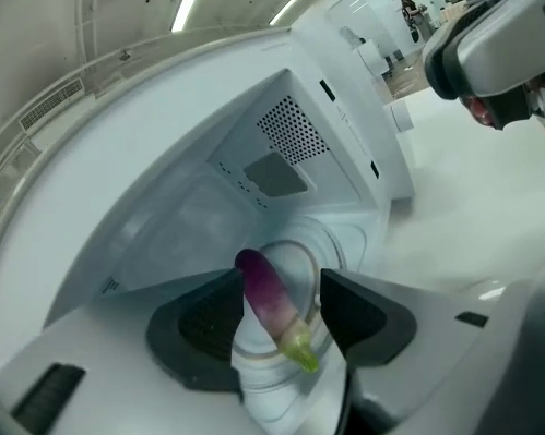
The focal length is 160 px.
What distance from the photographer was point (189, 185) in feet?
0.976

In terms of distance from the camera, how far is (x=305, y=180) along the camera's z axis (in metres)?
0.207

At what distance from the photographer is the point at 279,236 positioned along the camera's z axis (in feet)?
0.972

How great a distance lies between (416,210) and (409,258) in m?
0.070

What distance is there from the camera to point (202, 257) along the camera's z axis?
309 millimetres

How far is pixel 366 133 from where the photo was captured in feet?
0.480

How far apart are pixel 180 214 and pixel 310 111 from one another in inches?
11.03

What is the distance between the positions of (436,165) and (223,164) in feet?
1.206

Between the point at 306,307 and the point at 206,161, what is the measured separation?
0.305 m

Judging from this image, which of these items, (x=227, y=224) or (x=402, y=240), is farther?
(x=227, y=224)

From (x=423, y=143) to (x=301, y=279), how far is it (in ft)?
1.053

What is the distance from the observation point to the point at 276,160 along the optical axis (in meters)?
0.204

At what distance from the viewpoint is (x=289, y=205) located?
28.5 centimetres

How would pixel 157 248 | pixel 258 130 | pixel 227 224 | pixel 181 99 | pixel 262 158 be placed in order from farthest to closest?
pixel 227 224 > pixel 157 248 > pixel 262 158 > pixel 258 130 > pixel 181 99

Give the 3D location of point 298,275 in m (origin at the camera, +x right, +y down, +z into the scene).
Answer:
(0.033, 0.076, 0.211)

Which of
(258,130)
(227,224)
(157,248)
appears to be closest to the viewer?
(258,130)

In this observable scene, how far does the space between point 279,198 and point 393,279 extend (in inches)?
8.23

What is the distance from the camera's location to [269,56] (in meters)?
0.085

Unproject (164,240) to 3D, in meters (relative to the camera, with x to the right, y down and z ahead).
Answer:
(-0.195, 0.046, 0.275)

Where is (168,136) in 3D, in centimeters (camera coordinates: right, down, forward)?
(-4.7, -3.4, 6.2)

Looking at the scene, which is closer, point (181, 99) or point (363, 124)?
point (181, 99)

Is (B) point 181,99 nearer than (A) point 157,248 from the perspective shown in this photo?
Yes

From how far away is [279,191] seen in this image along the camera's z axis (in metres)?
0.266
